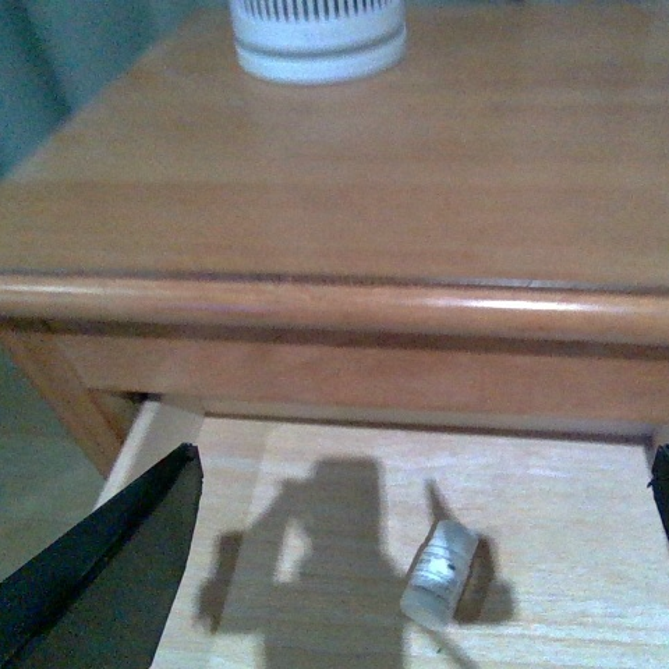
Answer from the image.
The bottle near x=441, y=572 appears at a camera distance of 31.3 centimetres.
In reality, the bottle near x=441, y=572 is 3.2 centimetres wide.
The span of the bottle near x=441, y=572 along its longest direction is 6.1 centimetres.
